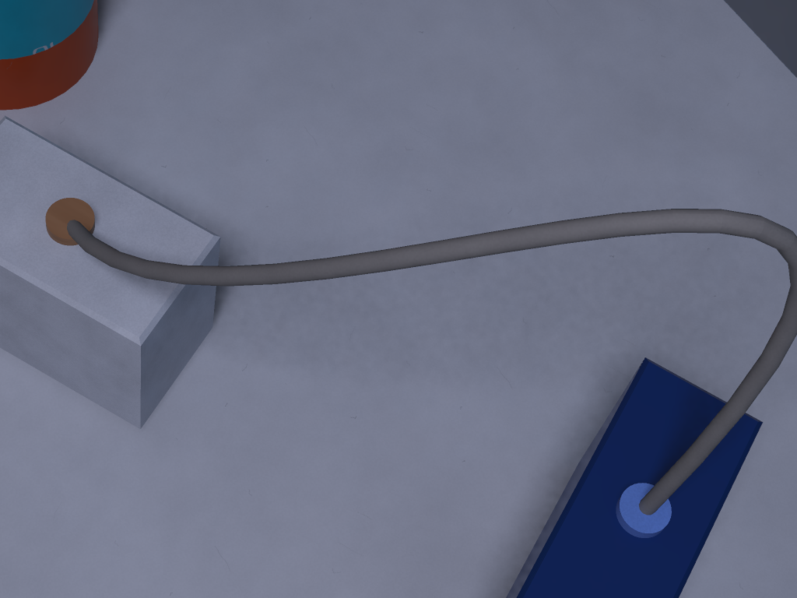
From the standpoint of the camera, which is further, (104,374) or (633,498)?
(104,374)

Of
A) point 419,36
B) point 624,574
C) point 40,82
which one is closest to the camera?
point 624,574

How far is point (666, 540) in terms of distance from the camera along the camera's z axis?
586 millimetres

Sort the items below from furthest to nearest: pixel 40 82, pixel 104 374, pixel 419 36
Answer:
1. pixel 419 36
2. pixel 40 82
3. pixel 104 374

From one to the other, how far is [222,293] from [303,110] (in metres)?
0.108

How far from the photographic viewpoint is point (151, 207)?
651mm

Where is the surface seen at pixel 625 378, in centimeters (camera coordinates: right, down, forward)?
(10.3, 3.6, 74.1)

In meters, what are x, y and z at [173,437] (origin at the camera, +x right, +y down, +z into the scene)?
(-0.096, 0.059, 0.697)

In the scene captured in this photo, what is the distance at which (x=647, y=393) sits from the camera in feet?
2.009

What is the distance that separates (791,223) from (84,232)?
0.356 meters

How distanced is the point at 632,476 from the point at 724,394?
16.3 centimetres

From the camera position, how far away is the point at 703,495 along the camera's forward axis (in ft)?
1.955

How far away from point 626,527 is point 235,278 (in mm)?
170

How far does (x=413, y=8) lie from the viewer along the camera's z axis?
82.3 cm

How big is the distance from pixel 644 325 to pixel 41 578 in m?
0.293

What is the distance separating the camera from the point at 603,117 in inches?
31.80

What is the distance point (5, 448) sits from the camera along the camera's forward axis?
2.245 feet

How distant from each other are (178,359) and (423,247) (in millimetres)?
244

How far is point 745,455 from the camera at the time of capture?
607 millimetres

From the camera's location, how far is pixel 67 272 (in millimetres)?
632

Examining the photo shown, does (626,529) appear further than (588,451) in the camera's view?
No

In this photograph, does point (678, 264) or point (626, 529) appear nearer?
point (626, 529)

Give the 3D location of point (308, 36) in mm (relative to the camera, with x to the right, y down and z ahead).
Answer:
(-44, -130, 806)
